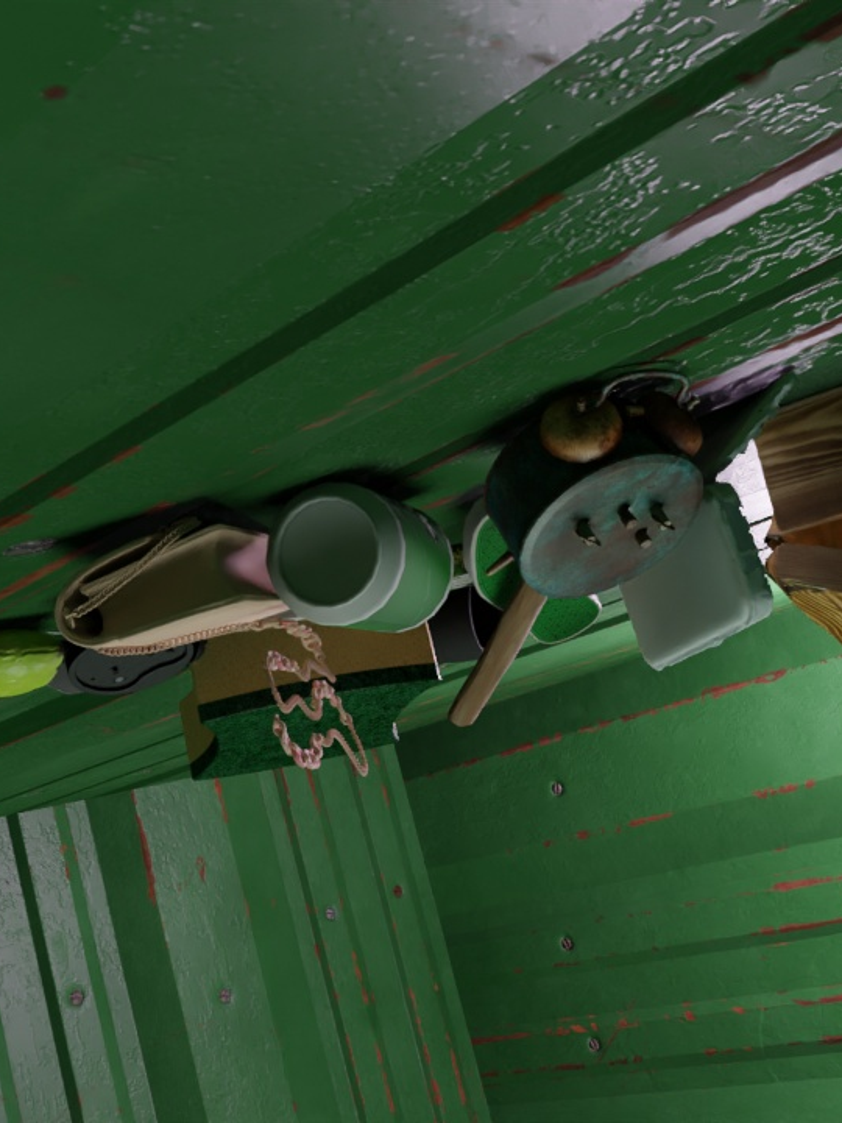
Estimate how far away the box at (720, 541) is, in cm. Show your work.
Endpoints: (791, 373), (655, 669)
Real size ≈ 22.0 cm
Size in the image = sqrt((791 - 655)^2 + (669 - 373)^2) = 326 px
Focal length ≈ 1430 px
Distance = focal length * real size / size in the image = 1430 * 22.0 / 326 = 96.5 cm
